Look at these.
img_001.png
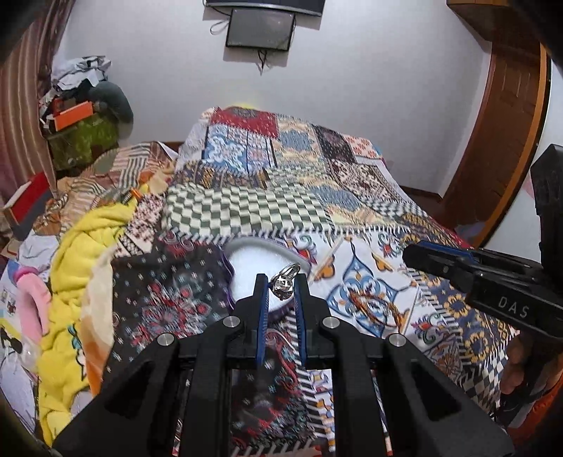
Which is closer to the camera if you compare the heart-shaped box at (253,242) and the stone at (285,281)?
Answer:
The stone
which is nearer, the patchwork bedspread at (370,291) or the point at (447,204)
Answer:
The patchwork bedspread at (370,291)
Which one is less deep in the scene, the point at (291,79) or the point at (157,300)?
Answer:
The point at (157,300)
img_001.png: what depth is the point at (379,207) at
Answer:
0.474 m
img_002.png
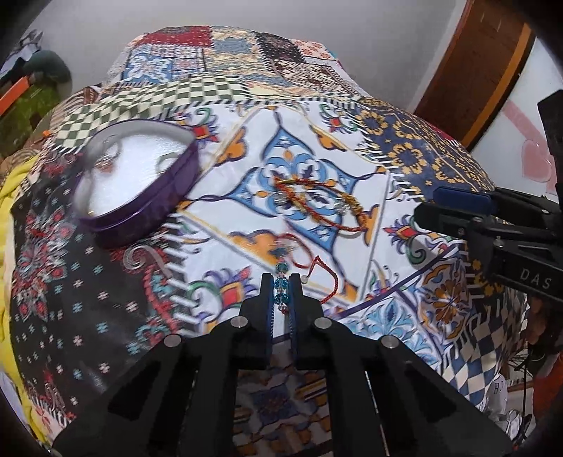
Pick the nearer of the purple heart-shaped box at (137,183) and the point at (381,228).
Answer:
The purple heart-shaped box at (137,183)
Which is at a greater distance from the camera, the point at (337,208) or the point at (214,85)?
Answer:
The point at (214,85)
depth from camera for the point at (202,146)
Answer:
0.165 m
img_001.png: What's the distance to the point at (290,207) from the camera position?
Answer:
0.328 m
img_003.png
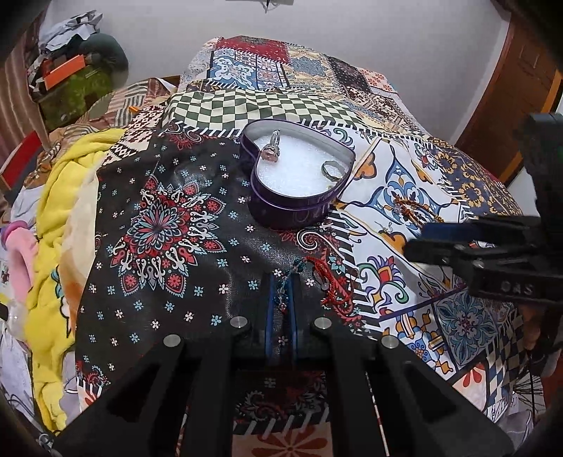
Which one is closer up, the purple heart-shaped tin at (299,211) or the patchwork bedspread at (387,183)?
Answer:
The purple heart-shaped tin
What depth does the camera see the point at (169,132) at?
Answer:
0.172 m
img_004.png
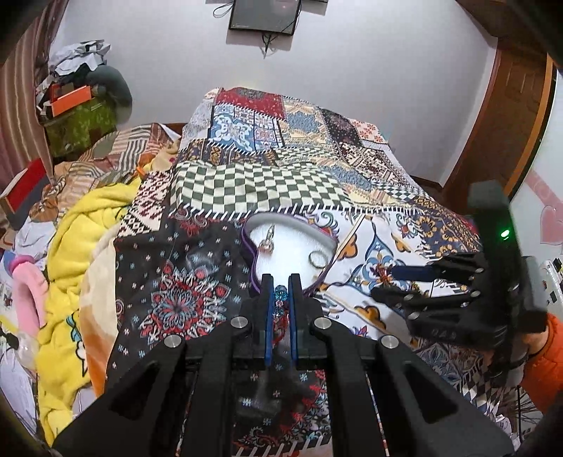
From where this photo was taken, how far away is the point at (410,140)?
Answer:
1.581 m
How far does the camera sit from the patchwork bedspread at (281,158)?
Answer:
0.491 m
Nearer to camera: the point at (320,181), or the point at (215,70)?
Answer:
The point at (320,181)
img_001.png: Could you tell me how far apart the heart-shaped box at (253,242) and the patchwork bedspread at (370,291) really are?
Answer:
0.165 m
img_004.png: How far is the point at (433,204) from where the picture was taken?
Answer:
0.357 m
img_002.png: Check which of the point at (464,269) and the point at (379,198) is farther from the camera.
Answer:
The point at (379,198)
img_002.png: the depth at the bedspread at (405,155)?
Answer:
0.191 m
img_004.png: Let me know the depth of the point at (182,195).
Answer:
0.242 m
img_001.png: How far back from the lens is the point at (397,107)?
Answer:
1.345 m
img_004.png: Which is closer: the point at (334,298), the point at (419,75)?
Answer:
The point at (334,298)
